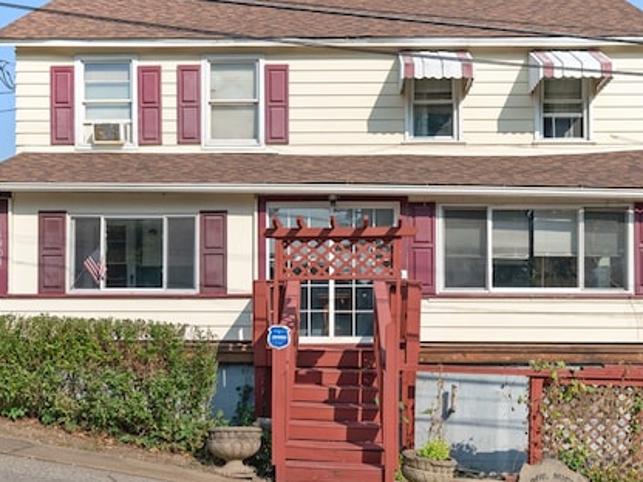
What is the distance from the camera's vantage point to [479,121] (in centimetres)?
1415

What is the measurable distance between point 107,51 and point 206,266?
399cm

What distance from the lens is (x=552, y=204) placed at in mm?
13159

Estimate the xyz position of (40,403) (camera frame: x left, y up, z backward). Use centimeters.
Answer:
(348, -202, -1077)

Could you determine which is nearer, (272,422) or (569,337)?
(272,422)

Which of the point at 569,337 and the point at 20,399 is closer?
the point at 20,399

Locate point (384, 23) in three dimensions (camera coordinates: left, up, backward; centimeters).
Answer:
(-107, 370, -1464)

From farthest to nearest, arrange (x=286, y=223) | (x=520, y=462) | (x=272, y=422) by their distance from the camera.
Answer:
(x=286, y=223) → (x=520, y=462) → (x=272, y=422)

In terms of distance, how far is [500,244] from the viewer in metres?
13.2

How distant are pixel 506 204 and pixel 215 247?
4.51m

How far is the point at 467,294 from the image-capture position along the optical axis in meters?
13.2

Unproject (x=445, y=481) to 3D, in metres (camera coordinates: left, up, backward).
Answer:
(-1.30, -2.50, -8.96)

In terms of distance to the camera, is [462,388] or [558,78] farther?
[558,78]

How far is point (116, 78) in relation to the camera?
562 inches

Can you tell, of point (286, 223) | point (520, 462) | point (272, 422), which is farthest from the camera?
point (286, 223)

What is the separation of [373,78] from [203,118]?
287 centimetres

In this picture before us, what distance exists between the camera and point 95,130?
1415 cm

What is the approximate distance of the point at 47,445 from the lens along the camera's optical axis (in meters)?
9.94

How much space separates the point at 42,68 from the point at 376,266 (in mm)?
6861

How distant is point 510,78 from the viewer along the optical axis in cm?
1412

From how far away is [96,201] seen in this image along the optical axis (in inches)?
525

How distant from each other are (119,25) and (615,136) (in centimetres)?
840

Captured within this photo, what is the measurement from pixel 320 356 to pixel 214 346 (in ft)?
5.44
